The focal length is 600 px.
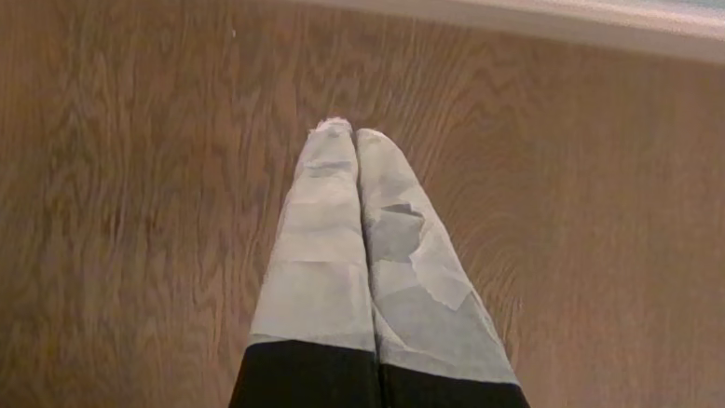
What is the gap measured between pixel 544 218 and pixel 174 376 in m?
0.418

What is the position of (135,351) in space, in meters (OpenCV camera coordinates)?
(-0.229, 0.149, 0.589)

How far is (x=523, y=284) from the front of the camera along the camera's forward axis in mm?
655

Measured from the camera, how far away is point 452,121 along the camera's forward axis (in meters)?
0.659

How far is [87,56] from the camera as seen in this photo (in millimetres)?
610

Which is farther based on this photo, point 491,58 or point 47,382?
point 491,58

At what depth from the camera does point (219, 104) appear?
24.65 inches

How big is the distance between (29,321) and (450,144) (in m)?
0.472

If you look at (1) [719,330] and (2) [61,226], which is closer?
(2) [61,226]

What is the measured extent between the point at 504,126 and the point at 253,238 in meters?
0.295

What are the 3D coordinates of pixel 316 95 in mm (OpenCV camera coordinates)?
(-51, -117, 642)

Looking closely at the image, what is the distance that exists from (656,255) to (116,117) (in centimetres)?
59.3

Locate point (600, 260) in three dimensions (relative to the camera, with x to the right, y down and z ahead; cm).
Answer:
(24.9, 5.9, 67.0)

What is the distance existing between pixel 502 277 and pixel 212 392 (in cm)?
32.0

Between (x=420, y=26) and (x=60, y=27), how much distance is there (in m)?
0.393

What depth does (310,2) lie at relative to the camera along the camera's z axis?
64.9cm

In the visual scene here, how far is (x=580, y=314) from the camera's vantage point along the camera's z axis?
2.170ft

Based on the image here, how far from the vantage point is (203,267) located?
0.607m

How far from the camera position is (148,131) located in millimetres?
612

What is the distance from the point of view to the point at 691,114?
0.700 metres
